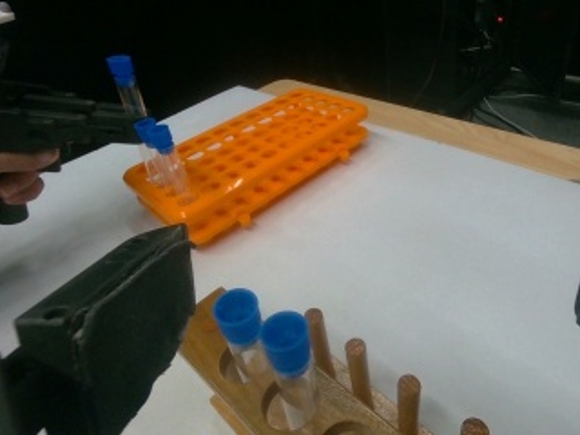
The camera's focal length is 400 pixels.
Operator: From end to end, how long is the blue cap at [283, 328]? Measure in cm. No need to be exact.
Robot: 2cm
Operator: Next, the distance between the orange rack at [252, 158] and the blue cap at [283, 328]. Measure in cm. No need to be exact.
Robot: 27cm
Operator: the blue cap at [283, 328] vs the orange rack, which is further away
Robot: The orange rack
